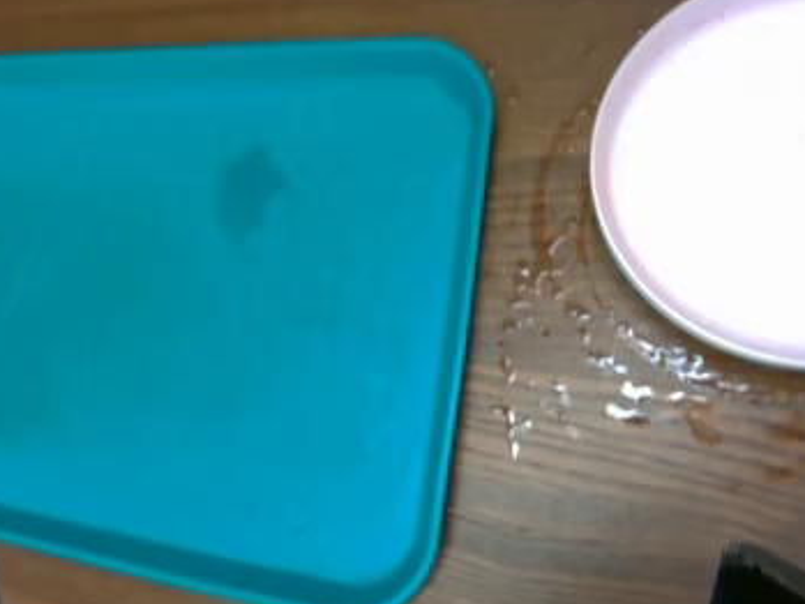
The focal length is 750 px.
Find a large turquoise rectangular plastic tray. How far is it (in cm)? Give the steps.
Location: (171, 287)
Edges: (116, 569), (220, 47)
Apparent size = sqrt((220 - 116)**2 + (569 - 47)**2) = 532 px
Actual size ~ 30.3 cm
Depth = focal length * actual size / apparent size = 750 * 30.3 / 532 = 42.7 cm
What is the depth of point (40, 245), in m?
0.475
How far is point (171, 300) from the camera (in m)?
0.434
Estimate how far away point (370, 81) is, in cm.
42.2
